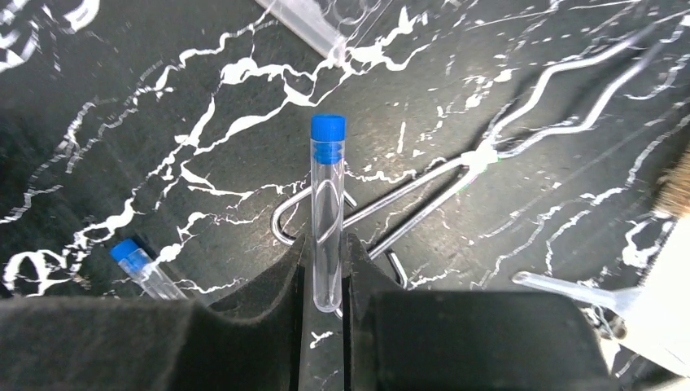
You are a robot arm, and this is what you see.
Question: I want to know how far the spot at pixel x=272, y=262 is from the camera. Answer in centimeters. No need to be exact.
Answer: 21

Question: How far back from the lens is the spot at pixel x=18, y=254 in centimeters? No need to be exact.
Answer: 20

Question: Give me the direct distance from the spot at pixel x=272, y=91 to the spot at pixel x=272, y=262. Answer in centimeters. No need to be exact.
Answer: 10

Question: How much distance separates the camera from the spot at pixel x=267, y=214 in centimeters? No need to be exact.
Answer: 20

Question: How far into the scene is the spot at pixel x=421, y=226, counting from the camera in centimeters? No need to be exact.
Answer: 20

